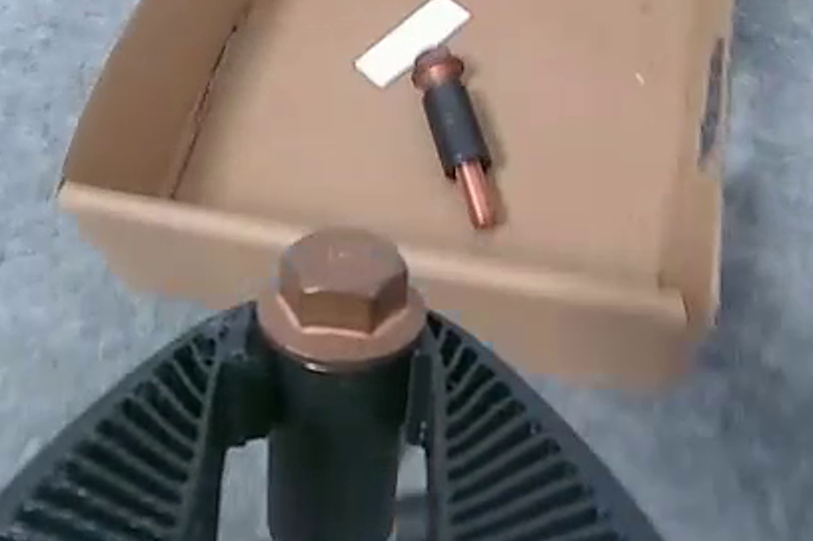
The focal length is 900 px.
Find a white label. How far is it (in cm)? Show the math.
Location: (410, 38)
Edges: (366, 77), (456, 3)
Apparent size = √((456 - 366)² + (77 - 3)²) = 117 px
Physical size ≈ 5.0 cm
Depth = focal length × physical size / apparent size = 900 × 5.0 / 117 = 38.5 cm
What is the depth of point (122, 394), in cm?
10.5
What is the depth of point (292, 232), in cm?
25.0
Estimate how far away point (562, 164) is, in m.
0.33
